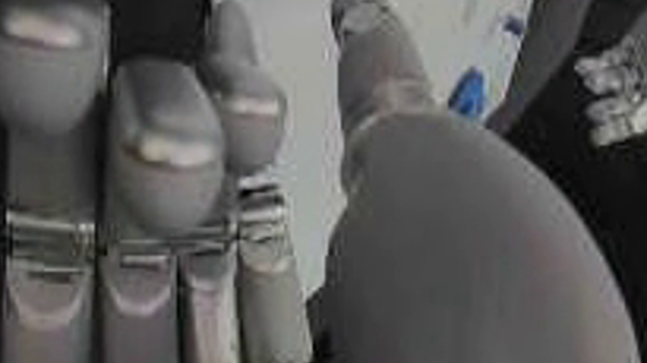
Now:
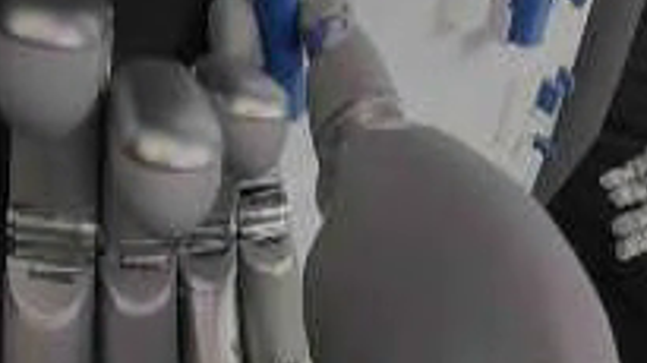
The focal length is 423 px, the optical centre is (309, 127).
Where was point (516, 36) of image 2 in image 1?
out of view
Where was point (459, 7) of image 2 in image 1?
out of view
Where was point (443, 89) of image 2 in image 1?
out of view
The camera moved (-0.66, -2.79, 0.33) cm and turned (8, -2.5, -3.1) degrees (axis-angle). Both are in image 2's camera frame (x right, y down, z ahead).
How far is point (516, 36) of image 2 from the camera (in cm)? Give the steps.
Match in image 1: out of view, so can't triangulate
Depth ≈ 21.6 cm
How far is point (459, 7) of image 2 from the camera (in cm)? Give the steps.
Match in image 1: out of view, so can't triangulate
Depth ≈ 21.1 cm
